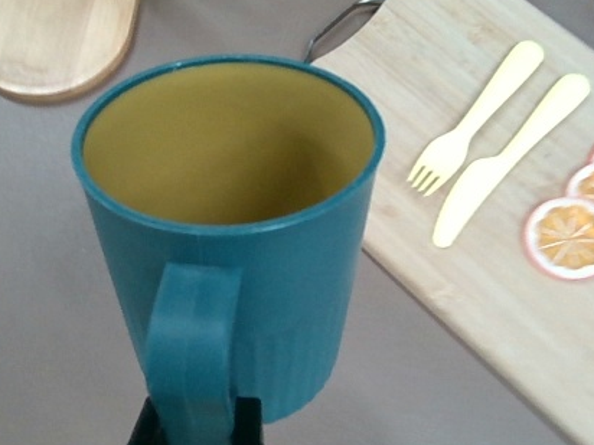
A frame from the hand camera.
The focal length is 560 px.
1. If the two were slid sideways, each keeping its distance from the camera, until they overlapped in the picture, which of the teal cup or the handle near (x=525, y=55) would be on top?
the teal cup
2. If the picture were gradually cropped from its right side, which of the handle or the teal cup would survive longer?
the teal cup
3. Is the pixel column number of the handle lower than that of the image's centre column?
no
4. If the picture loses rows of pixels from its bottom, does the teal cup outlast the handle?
no
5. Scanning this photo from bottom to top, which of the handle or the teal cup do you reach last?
the handle
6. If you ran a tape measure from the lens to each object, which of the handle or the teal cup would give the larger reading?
the handle
